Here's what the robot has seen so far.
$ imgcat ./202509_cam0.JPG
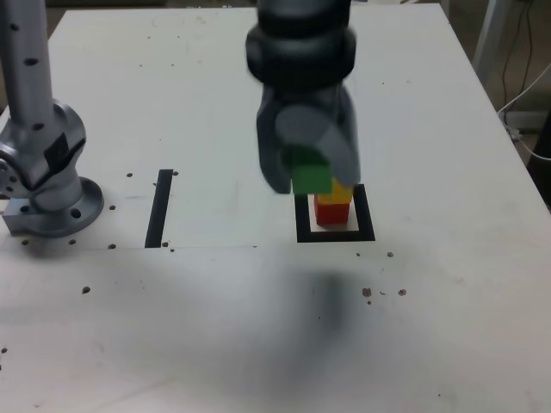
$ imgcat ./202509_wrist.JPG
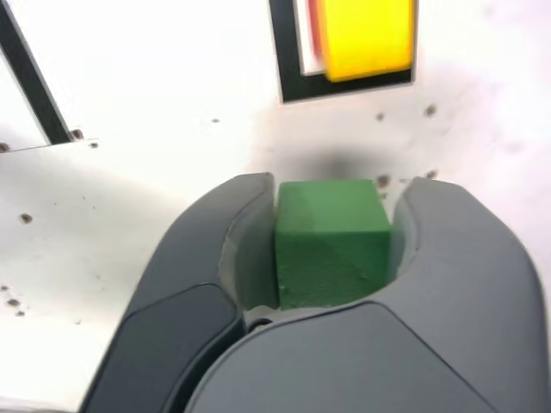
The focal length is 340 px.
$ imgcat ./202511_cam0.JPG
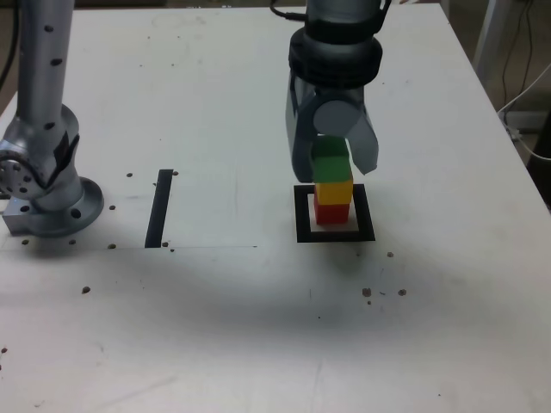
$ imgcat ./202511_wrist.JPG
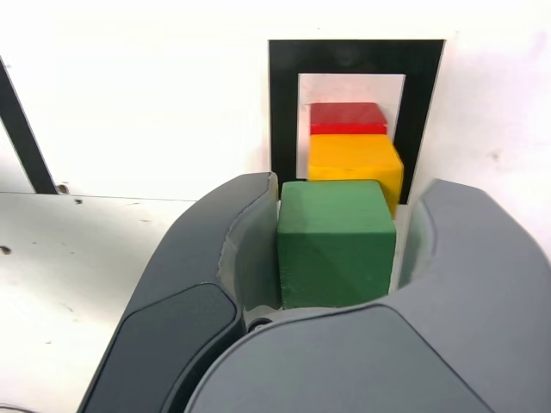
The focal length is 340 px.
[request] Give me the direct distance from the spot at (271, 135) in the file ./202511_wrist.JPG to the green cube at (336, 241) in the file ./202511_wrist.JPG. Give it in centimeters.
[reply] roughly 12.5 cm
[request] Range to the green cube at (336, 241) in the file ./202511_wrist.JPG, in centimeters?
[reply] roughly 11.4 cm
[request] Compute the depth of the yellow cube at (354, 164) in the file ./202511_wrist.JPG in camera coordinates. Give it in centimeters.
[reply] roughly 14.3 cm
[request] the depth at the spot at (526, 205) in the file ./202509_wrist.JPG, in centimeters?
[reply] roughly 29.6 cm
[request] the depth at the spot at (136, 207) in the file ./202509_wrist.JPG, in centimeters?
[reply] roughly 29.8 cm
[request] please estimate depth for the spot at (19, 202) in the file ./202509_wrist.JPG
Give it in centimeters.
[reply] roughly 29.5 cm
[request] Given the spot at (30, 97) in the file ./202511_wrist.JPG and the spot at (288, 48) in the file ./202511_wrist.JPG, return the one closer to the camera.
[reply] the spot at (288, 48) in the file ./202511_wrist.JPG
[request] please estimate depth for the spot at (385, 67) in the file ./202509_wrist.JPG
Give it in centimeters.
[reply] roughly 20.0 cm
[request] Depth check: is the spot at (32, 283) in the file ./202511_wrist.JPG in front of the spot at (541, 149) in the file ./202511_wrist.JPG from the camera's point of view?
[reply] no
